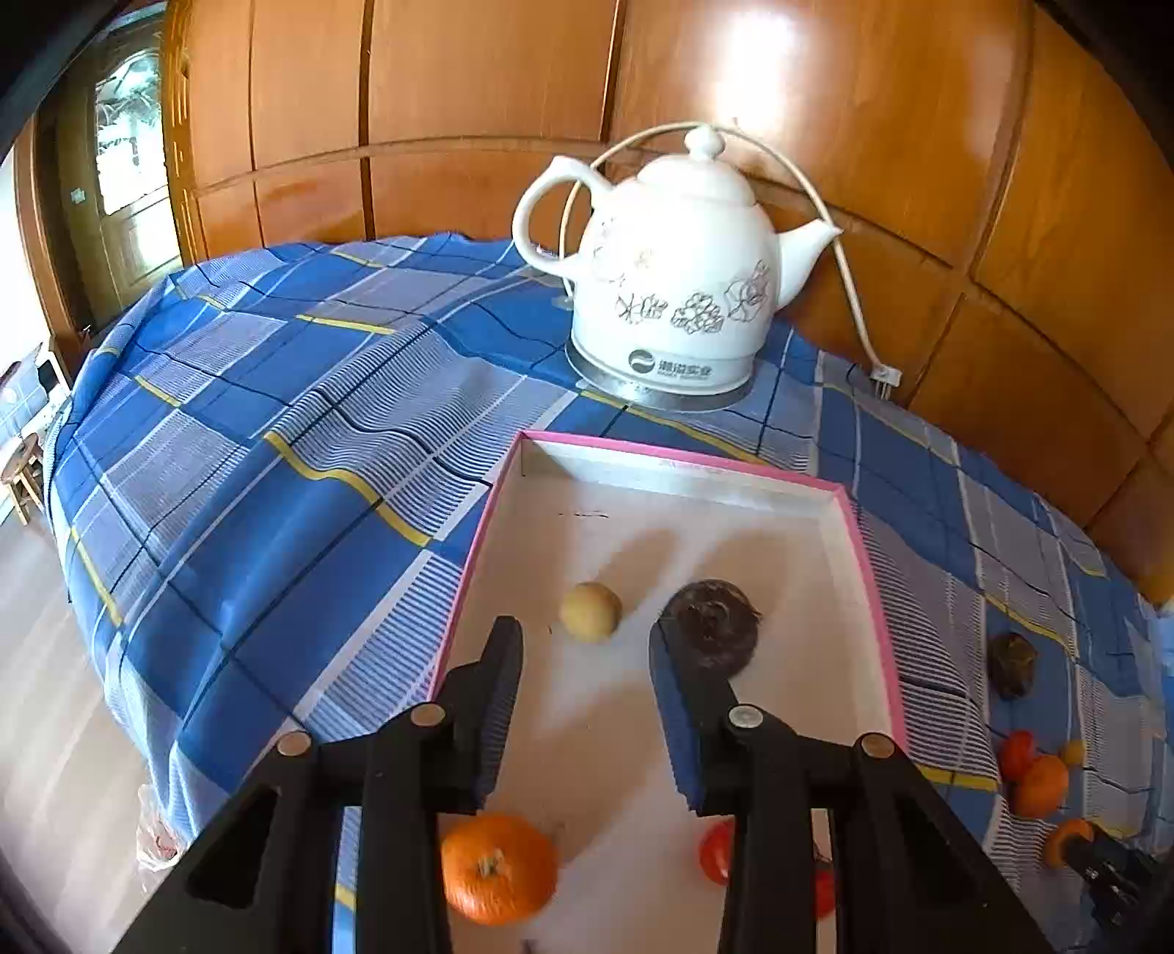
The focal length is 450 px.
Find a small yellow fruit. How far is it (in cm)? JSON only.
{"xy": [588, 610], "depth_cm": 18.1}
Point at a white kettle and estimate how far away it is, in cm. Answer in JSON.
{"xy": [682, 273], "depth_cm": 24.2}
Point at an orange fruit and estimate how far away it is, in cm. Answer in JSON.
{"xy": [499, 866], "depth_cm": 10.0}
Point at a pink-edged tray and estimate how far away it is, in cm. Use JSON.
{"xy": [646, 521], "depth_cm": 23.7}
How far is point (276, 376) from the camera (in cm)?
30.8
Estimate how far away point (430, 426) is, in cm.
26.2
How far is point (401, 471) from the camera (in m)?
0.236
